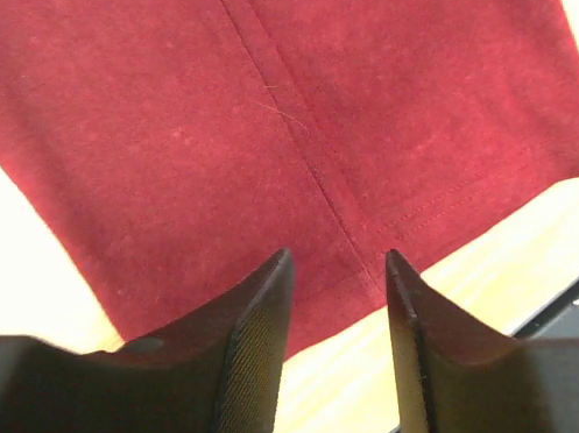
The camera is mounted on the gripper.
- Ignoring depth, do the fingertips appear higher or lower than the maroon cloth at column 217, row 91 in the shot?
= lower
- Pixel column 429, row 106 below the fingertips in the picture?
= no
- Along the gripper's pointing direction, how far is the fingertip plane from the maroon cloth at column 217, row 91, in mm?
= 55
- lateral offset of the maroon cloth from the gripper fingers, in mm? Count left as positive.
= +44
